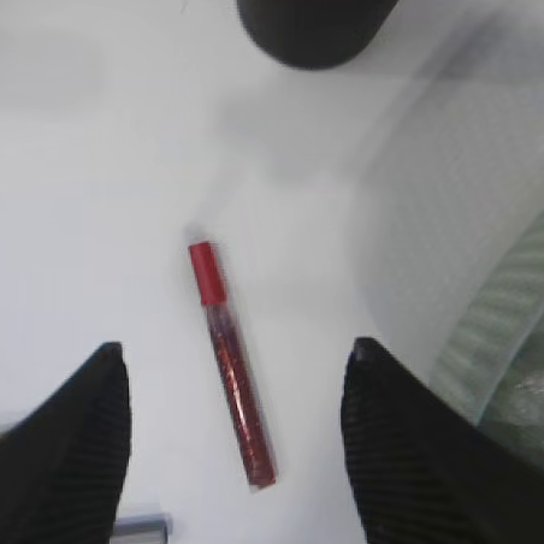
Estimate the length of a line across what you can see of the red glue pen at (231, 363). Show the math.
Physical size ≈ 12.6 cm
Opposite edges: (201, 244), (263, 486)
Size in pixels = √((263 - 201)² + (486 - 244)²) = 250 px
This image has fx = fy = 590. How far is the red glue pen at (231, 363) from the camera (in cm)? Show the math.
Distance = focal length × physical size / size in pixels = 590 × 12.6 / 250 = 29.7 cm
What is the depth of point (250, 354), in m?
0.31
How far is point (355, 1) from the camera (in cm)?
22.0
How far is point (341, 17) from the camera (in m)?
0.23
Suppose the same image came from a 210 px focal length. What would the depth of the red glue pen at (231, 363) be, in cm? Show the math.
Distance = focal length × physical size / size in pixels = 210 × 12.6 / 250 = 10.6 cm
